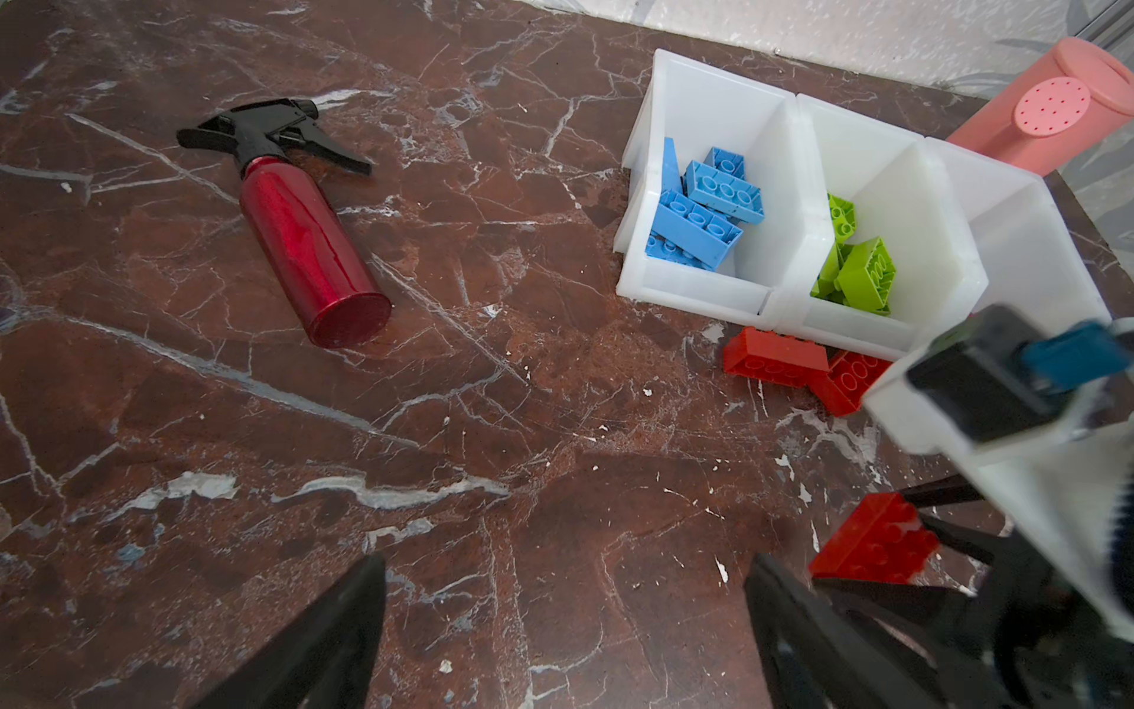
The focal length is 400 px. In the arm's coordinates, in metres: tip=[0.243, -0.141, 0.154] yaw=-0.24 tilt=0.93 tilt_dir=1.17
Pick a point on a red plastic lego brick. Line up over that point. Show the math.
Red plastic lego brick: at (774, 358)
Going straight down, the gripper lands at: (506, 569)
Gap right in the image ~ 0.175 m
Gap up in the image ~ 0.121 m
Image right, in the arm's axes = (cos(yaw), sin(yaw)) = (cos(-0.24), sin(-0.24)) = (0.971, -0.238)
Image up, in the arm's axes = (-sin(yaw), cos(yaw)) = (0.238, 0.971)
Move = gap right * image right + gap up * image up = 0.175 * (0.971, -0.238) + 0.121 * (0.238, 0.971) = (0.199, 0.076) m
New position = tip + move = (0.243, -0.141) + (0.199, 0.076) = (0.442, -0.065) m
Distance to move = sqrt(0.199**2 + 0.076**2) = 0.213 m
Lined up before moving (within 0.02 m)? 0.213 >= 0.02, so no
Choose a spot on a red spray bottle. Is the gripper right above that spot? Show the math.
Red spray bottle: at (340, 303)
Going straight down, the gripper lands at: (506, 569)
Gap right in the image ~ -0.101 m
Gap up in the image ~ 0.123 m
Image right, in the arm's axes = (cos(yaw), sin(yaw)) = (cos(-0.24), sin(-0.24)) = (0.971, -0.238)
Image up, in the arm's axes = (-sin(yaw), cos(yaw)) = (0.238, 0.971)
Move = gap right * image right + gap up * image up = -0.101 * (0.971, -0.238) + 0.123 * (0.238, 0.971) = (-0.069, 0.143) m
New position = tip + move = (0.243, -0.141) + (-0.069, 0.143) = (0.174, 0.002) m
Distance to move = sqrt((-0.069)**2 + 0.143**2) = 0.159 m
Lined up (within 0.02 m)? 0.159 >= 0.02, so no
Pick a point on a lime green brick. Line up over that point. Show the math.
Lime green brick: at (864, 282)
Going straight down, the gripper lands at: (506, 569)
Gap right in the image ~ 0.243 m
Gap up in the image ~ 0.172 m
Image right, in the arm's axes = (cos(yaw), sin(yaw)) = (cos(-0.24), sin(-0.24)) = (0.971, -0.238)
Image up, in the arm's axes = (-sin(yaw), cos(yaw)) = (0.238, 0.971)
Move = gap right * image right + gap up * image up = 0.243 * (0.971, -0.238) + 0.172 * (0.238, 0.971) = (0.277, 0.109) m
New position = tip + move = (0.243, -0.141) + (0.277, 0.109) = (0.520, -0.032) m
Distance to move = sqrt(0.277**2 + 0.109**2) = 0.298 m
Lined up before moving (within 0.02 m)? 0.298 >= 0.02, so no
